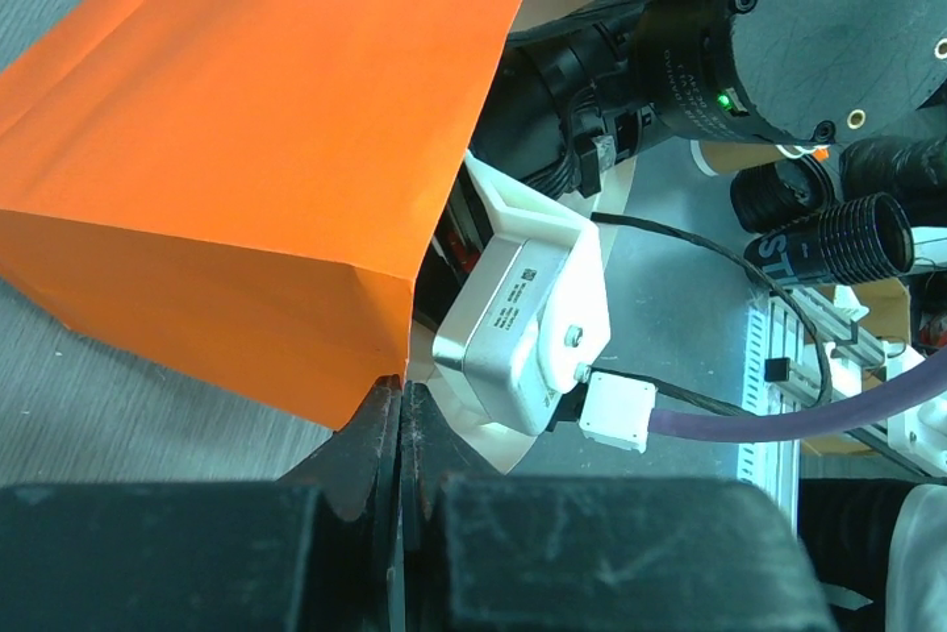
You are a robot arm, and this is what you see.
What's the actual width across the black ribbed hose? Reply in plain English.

Somewhere near 7.9 cm.

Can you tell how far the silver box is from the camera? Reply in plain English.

Estimated at 13.8 cm.

